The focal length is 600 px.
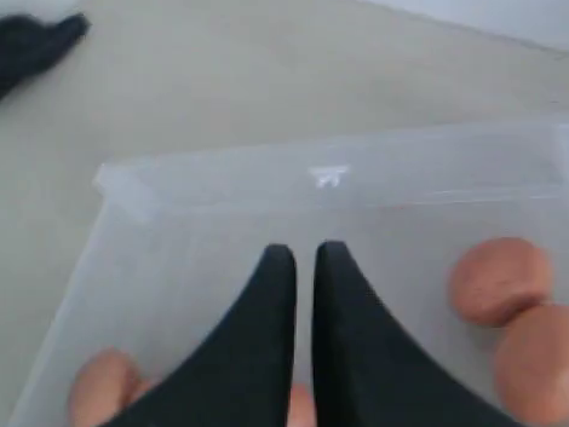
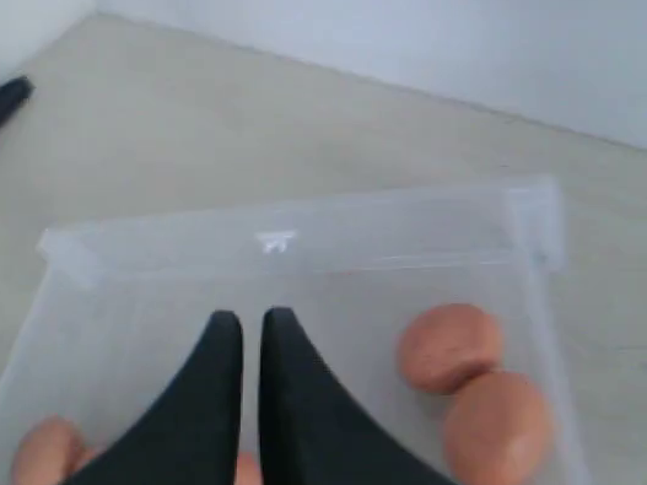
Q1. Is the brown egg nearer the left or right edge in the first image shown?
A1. Right.

